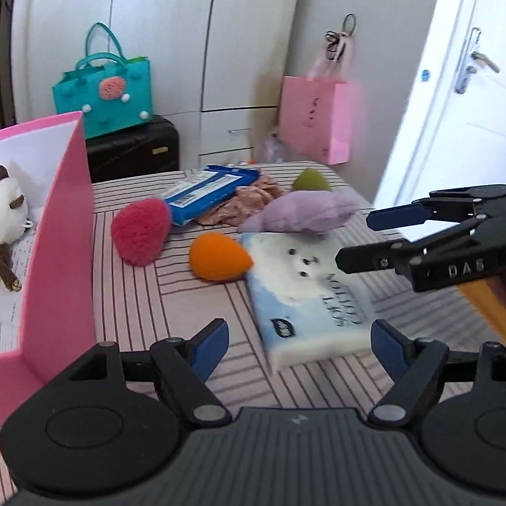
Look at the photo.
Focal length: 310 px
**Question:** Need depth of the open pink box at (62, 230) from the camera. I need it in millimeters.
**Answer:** 145 mm

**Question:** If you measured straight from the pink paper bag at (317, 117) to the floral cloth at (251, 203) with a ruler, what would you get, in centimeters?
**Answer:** 72.2 cm

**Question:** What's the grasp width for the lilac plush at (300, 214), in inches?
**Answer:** 1.6 in

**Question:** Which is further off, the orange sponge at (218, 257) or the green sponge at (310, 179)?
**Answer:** The green sponge

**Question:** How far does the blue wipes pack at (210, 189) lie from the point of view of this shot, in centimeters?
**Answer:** 30.4 cm

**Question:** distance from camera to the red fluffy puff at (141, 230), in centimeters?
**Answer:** 23.4 cm

